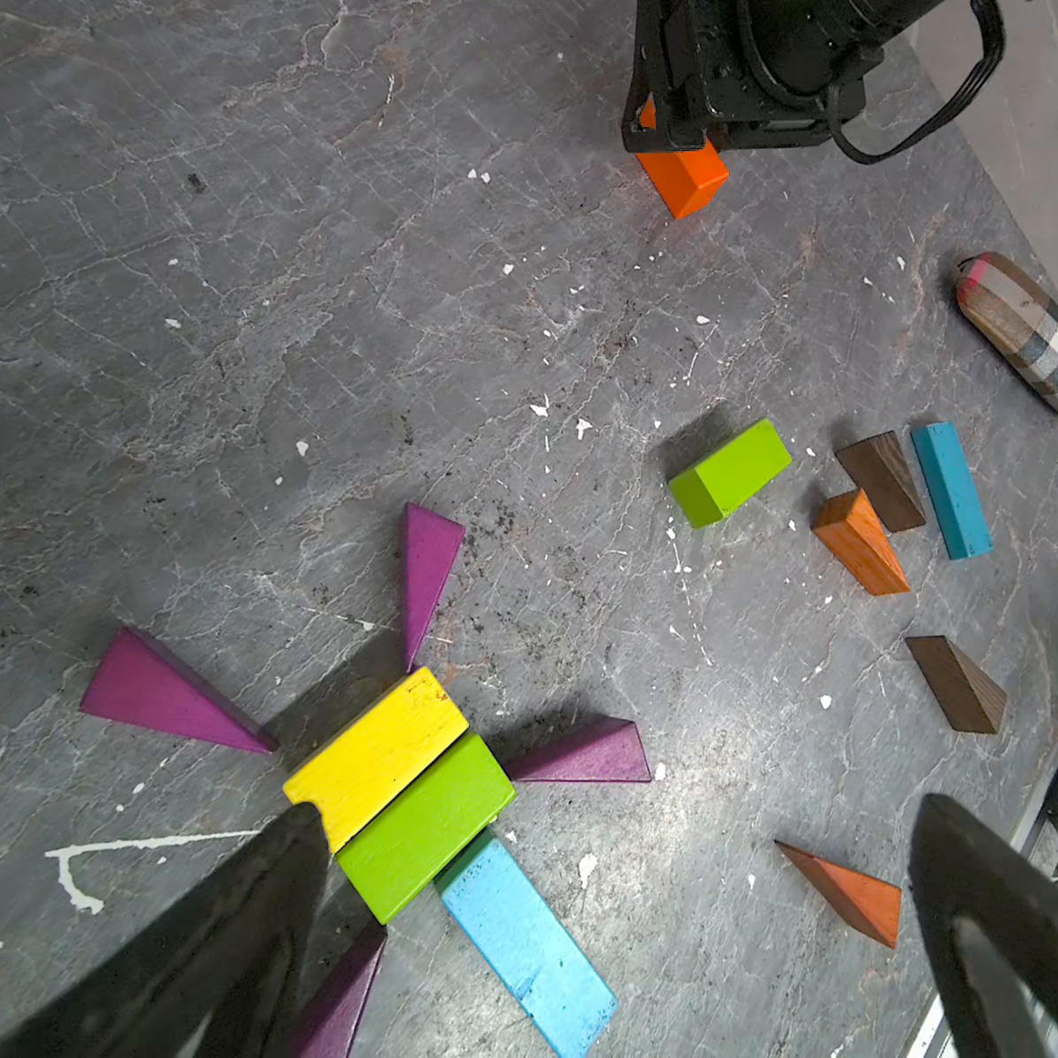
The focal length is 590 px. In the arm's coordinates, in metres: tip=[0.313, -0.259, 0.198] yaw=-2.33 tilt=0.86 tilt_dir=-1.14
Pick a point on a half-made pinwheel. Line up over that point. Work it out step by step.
Half-made pinwheel: pixel (406, 790)
Spot straight below the gripper: (464, 765)
Gap right in the image: about -0.019 m
Gap up in the image: about -0.007 m
Image right, in the arm's axes = (cos(yaw), sin(yaw)) = (cos(-2.33), sin(-2.33)) = (-0.688, -0.725)
Image up, in the arm's axes = (-sin(yaw), cos(yaw)) = (0.725, -0.688)
Move = gap right * image right + gap up * image up = -0.019 * (-0.688, -0.725) + (-0.007) * (0.725, -0.688) = (0.008, 0.019) m
Target = tip + move = (0.313, -0.259) + (0.008, 0.019) = (0.321, -0.240) m
Distance to move = sqrt(0.008^2 + 0.019^2) = 0.021 m
Lined up before the move (within 0.02 m)? 0.021 >= 0.02, so no
